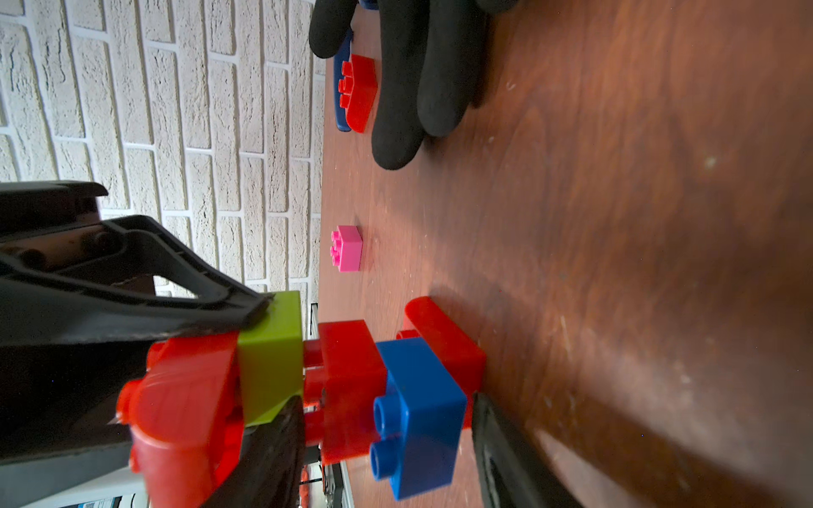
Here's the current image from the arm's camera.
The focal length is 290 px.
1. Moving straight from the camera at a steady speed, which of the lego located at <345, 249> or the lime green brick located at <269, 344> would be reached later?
the lego
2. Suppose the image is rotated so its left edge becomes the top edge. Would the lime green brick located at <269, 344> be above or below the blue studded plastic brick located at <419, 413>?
above
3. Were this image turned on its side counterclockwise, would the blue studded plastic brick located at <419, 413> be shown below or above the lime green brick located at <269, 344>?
above
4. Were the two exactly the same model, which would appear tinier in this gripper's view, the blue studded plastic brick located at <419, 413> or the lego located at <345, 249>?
the lego
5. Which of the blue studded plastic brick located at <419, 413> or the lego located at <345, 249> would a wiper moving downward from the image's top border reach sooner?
the lego
